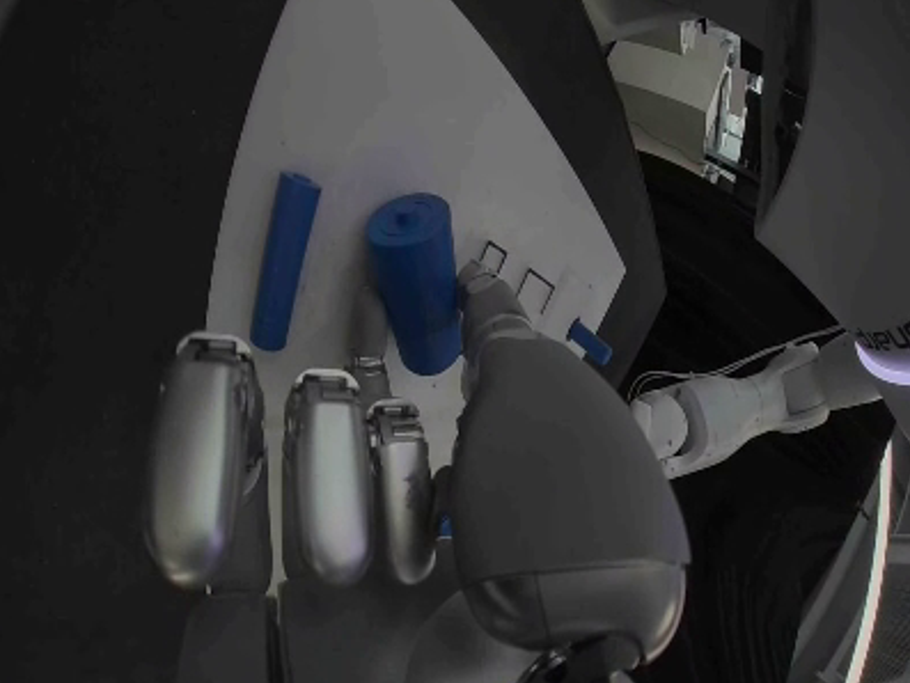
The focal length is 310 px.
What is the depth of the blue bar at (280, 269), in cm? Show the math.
Real size: about 5.0 cm
Opposite edges: (263, 349), (301, 175)
Size in pixels = sqrt((301 - 263)^2 + (349 - 175)^2) = 178 px
Distance = focal length * real size / size in pixels = 310 * 5.0 / 178 = 8.7 cm
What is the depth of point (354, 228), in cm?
11.7
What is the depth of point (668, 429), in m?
0.352
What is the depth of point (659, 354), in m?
1.038
